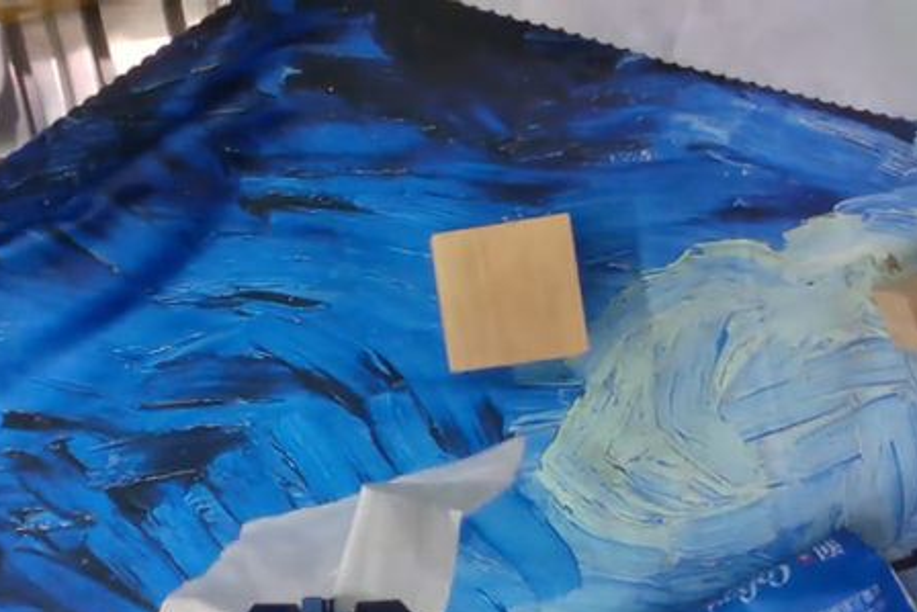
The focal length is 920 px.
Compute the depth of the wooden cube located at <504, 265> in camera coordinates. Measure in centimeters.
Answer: Depth: 38.8 cm.
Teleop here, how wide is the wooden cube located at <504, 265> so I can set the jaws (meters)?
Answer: Close to 0.057 m.
